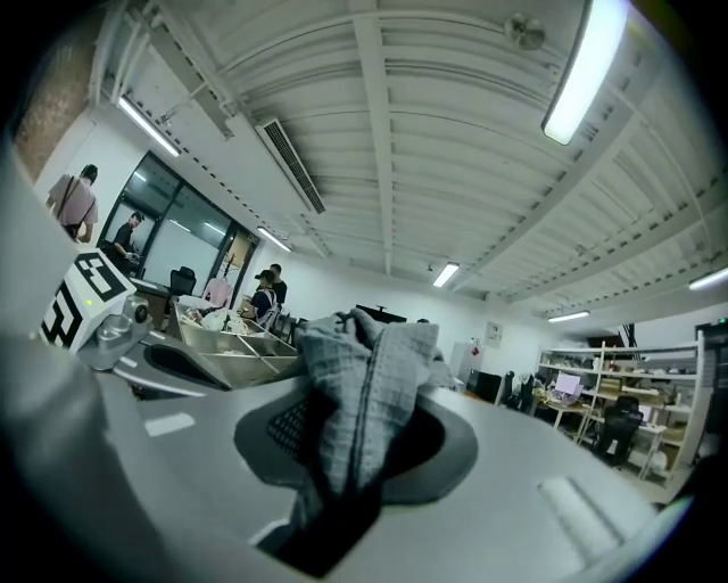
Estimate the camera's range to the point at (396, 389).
about 6.8 centimeters
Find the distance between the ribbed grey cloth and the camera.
about 6.9 centimeters
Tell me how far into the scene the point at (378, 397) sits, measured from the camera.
about 6.6 centimeters
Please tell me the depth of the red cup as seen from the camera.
The camera can't see the red cup from here.
